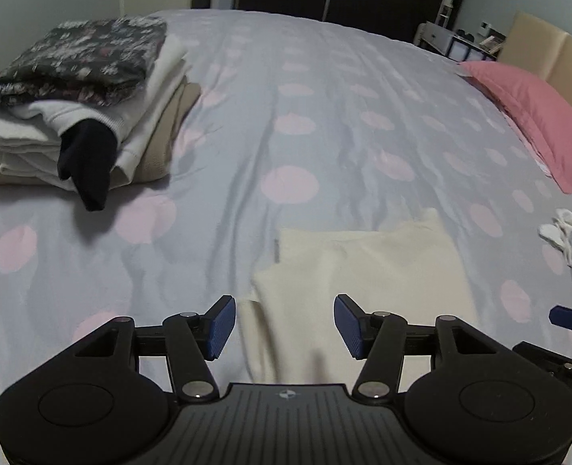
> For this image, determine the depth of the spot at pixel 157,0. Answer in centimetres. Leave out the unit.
159.4
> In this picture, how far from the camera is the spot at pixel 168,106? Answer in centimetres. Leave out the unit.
37.4
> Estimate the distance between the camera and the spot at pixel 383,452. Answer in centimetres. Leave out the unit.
4.2
